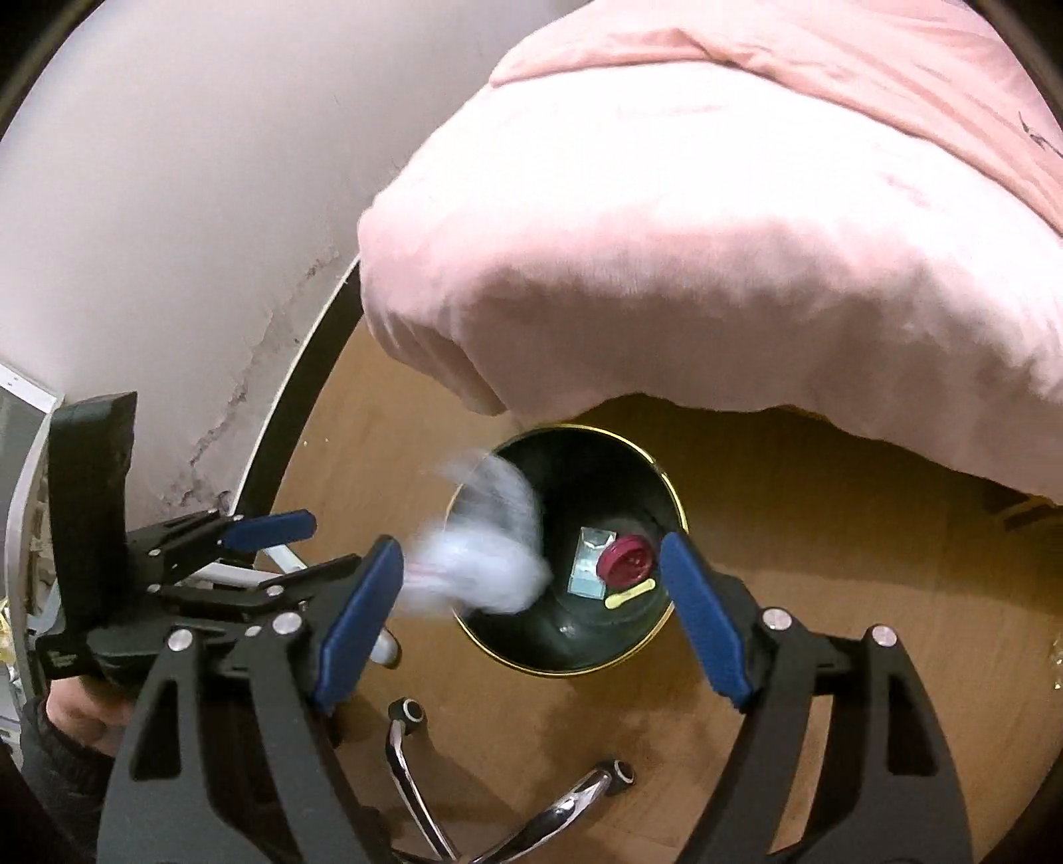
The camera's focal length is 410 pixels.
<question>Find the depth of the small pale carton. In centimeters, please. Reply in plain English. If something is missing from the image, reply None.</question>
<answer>The camera is separated from the small pale carton by 51.5 centimetres.</answer>
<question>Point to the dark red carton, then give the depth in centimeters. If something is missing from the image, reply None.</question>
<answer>None</answer>
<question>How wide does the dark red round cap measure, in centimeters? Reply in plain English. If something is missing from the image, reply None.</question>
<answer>The span of the dark red round cap from edge to edge is 7.6 centimetres.</answer>
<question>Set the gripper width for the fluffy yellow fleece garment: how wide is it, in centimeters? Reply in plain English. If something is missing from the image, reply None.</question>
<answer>None</answer>
